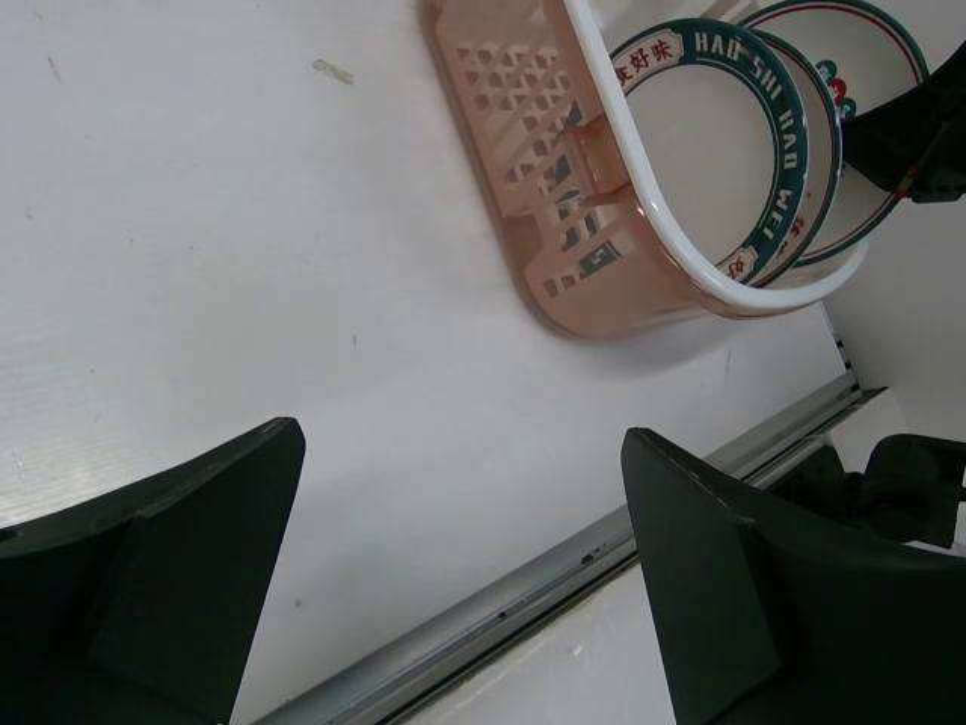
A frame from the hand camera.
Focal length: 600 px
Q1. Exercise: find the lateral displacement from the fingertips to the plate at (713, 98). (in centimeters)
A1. Right 16 cm

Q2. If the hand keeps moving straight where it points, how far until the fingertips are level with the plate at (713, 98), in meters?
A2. 0.31 m

